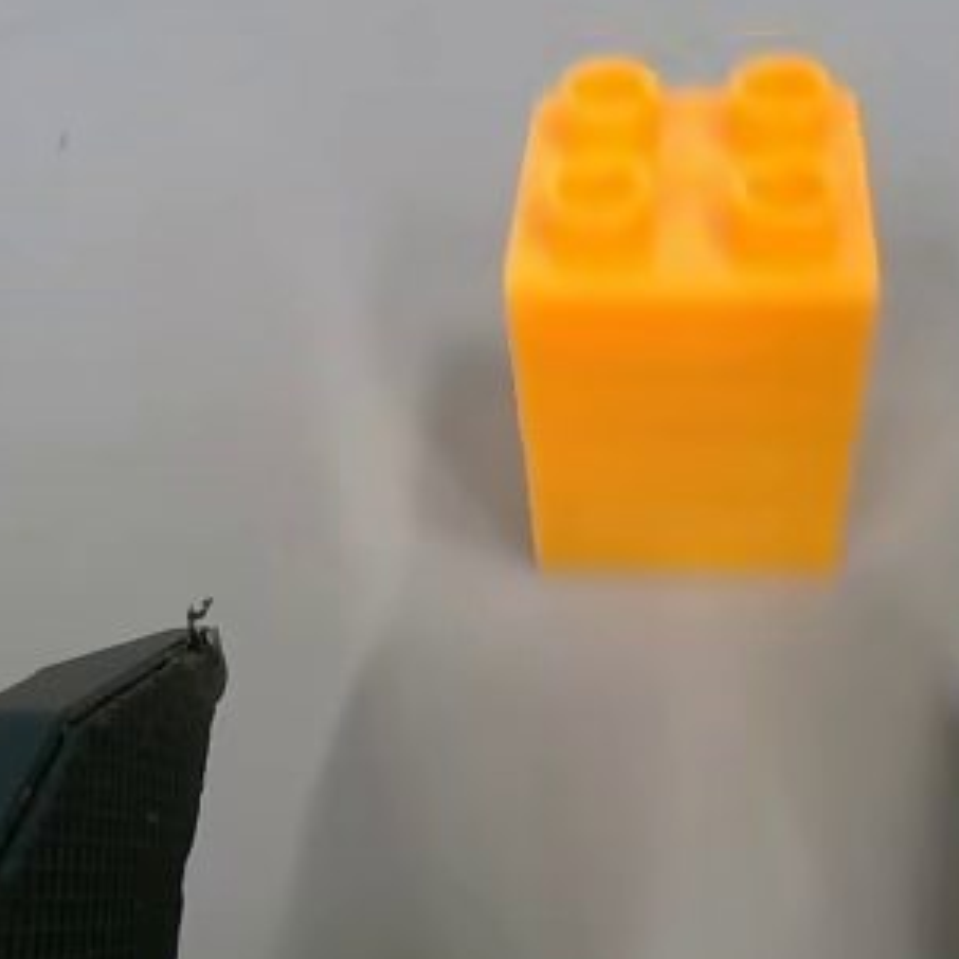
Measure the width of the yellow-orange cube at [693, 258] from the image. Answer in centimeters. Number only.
2.9
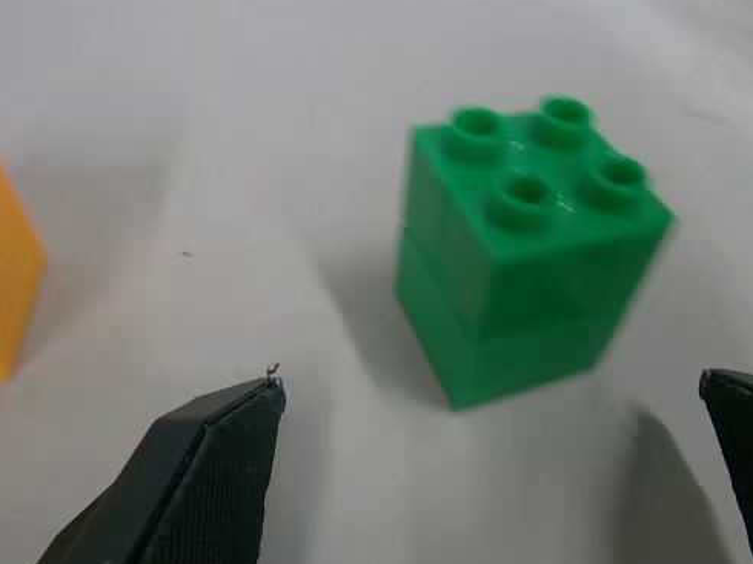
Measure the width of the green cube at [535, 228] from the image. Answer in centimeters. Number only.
4.7
